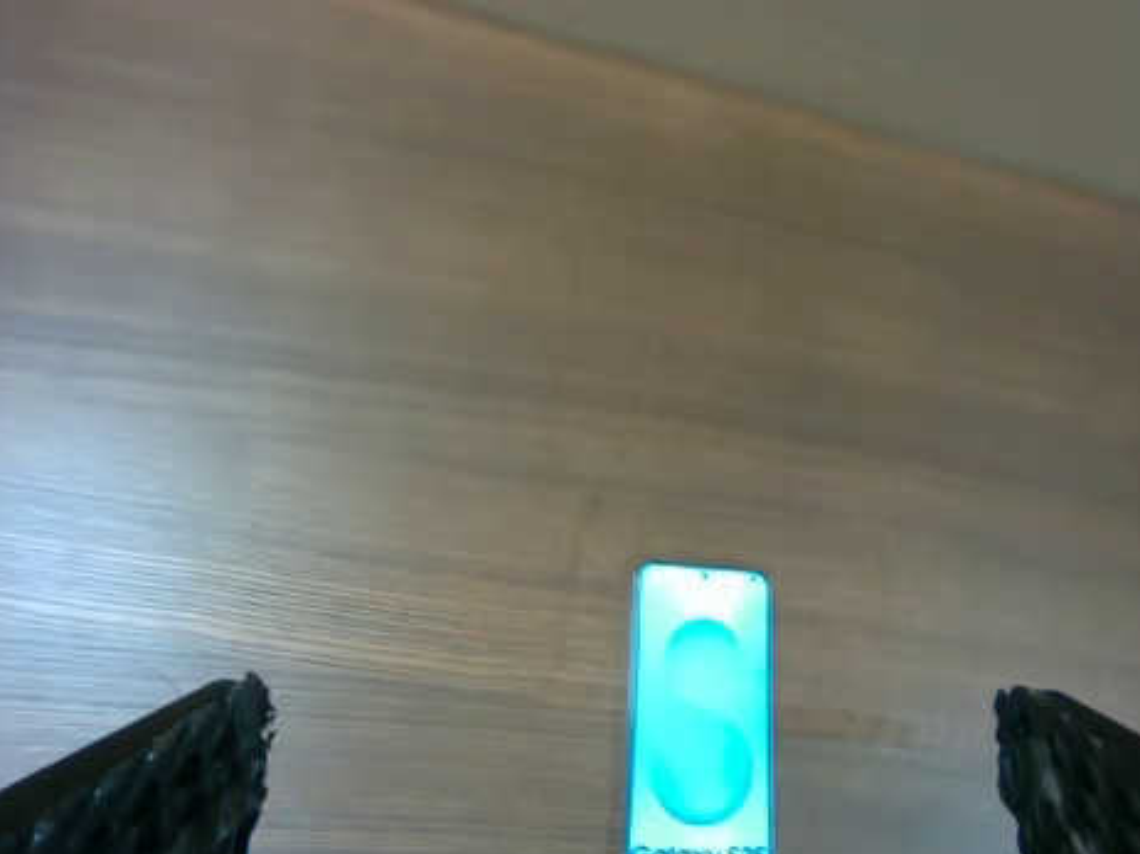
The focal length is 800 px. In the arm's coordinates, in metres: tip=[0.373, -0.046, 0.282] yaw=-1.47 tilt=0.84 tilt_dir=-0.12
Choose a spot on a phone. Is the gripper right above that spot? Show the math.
Phone: pixel (702, 754)
Where the gripper would land: (491, 736)
Error right in the picture ≈ 0.099 m
Error up in the picture ≈ -0.007 m
Picture right, in the arm's axes = (cos(yaw), sin(yaw)) = (cos(-1.47), sin(-1.47)) = (0.101, -0.995)
Picture up, in the arm's axes = (-sin(yaw), cos(yaw)) = (0.995, 0.101)
Move = error right × picture right + error up × picture up = 0.099 × (0.101, -0.995) + (-0.007) × (0.995, 0.101) = (0.003, -0.099) m
Goal = tip + move = (0.373, -0.046) + (0.003, -0.099) = (0.376, -0.145) m
Distance to move = √(0.003² + (-0.099)²) = 0.099 m
Lined up (within 0.02 m)? 0.099 ≥ 0.02, so no
